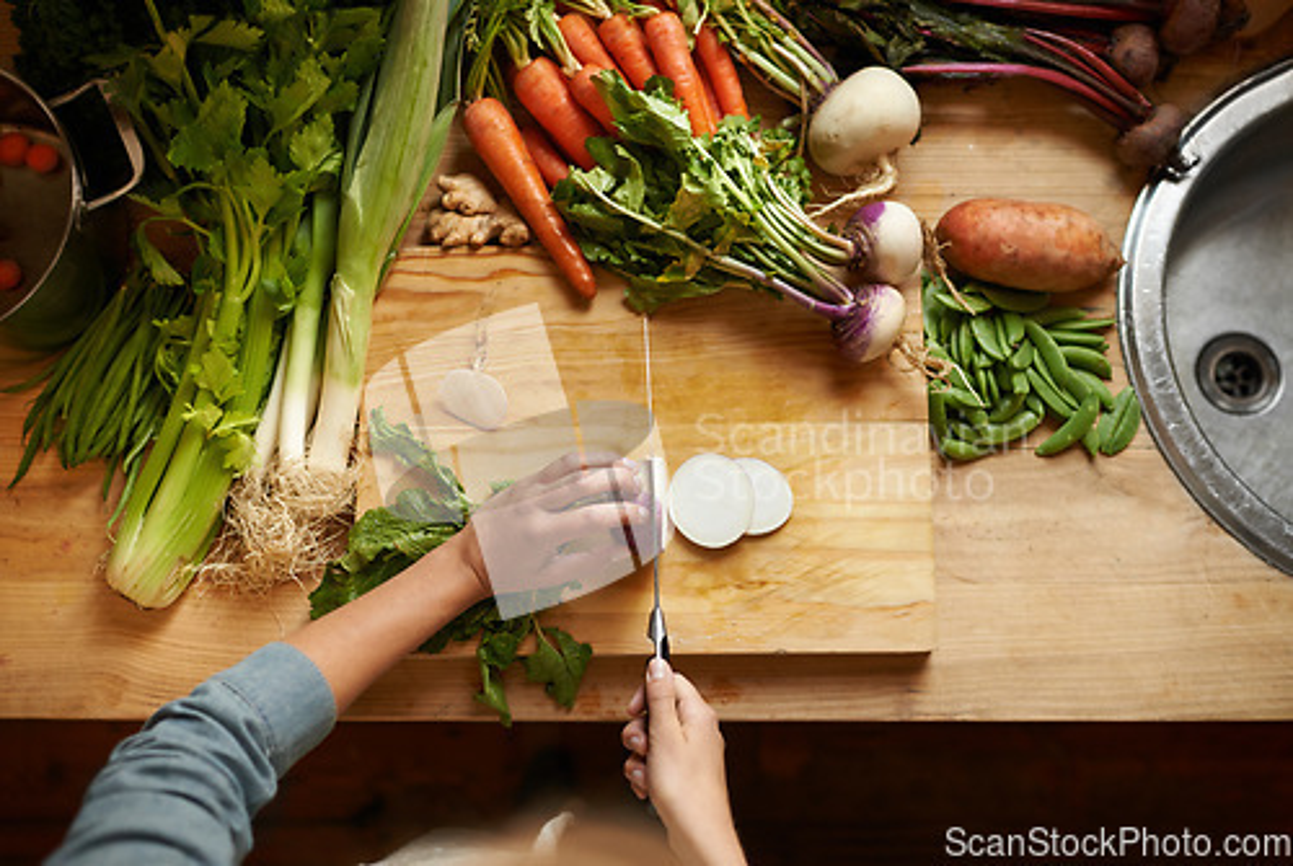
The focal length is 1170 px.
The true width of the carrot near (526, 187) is 29 mm.
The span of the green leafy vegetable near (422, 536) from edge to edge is 139 mm.
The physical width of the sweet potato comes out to 65 mm.
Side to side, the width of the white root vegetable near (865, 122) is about 64 mm.
